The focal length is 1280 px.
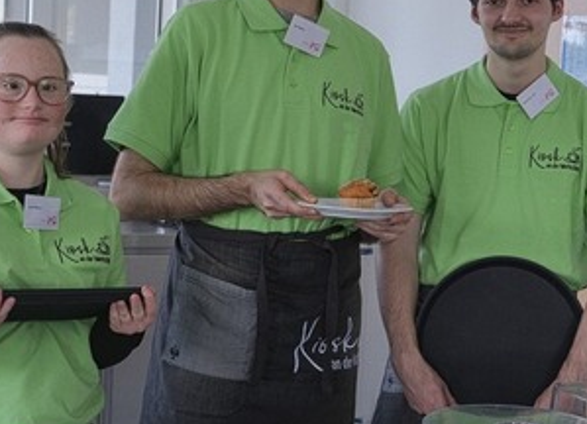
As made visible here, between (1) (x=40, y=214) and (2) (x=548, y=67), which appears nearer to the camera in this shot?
(1) (x=40, y=214)

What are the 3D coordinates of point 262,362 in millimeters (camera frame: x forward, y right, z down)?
(2203, -54, 259)

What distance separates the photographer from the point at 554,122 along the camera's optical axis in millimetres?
2441

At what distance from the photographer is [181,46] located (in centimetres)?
227

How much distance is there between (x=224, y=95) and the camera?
2.26 metres

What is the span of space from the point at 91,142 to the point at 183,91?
117 inches

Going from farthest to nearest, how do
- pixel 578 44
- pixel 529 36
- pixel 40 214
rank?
pixel 578 44 > pixel 529 36 > pixel 40 214

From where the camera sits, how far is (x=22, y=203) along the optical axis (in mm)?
2074

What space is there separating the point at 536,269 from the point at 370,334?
8.38ft

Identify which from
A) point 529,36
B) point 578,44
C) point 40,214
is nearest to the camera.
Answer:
point 40,214

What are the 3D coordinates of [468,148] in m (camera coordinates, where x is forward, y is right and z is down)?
(2.46, 0.34, -0.12)

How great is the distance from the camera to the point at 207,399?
2200 millimetres

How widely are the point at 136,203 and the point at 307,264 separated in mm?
318

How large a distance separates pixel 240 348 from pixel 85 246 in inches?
12.5

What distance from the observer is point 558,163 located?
2.42 meters

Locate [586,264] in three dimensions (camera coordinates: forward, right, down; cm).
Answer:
(248, 57, 10)

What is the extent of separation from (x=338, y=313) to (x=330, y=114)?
1.17 feet

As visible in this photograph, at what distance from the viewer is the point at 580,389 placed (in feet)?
6.74

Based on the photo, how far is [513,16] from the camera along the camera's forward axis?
7.95 ft

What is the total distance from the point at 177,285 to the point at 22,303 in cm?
43

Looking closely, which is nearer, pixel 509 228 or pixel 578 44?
pixel 509 228

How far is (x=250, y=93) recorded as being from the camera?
2262 mm
